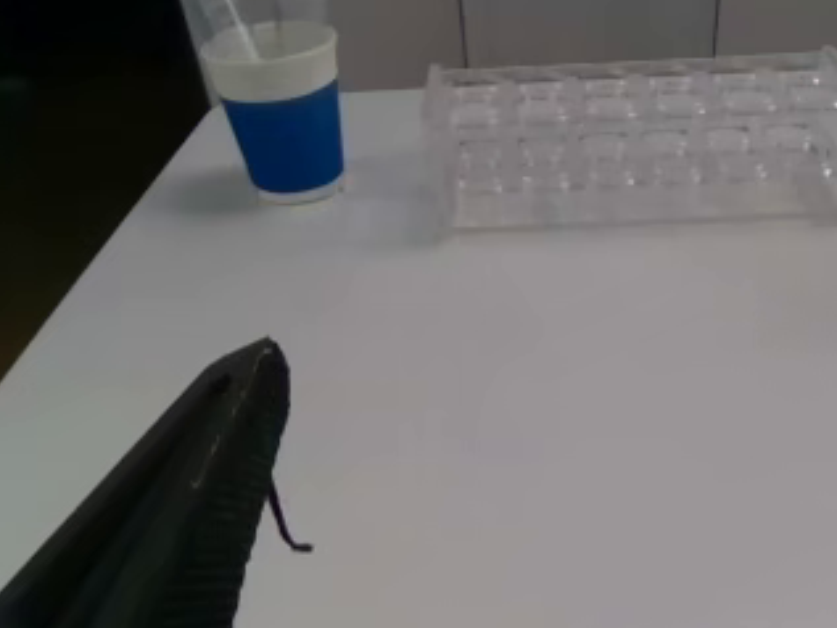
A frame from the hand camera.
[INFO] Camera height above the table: 25 cm.
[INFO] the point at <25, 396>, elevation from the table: 0 cm.
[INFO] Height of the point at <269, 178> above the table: 2 cm.
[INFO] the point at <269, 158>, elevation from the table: 3 cm.
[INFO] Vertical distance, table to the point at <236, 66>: 9 cm.
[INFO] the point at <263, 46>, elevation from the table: 8 cm.
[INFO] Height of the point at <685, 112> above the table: 6 cm.
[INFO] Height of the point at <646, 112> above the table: 6 cm.
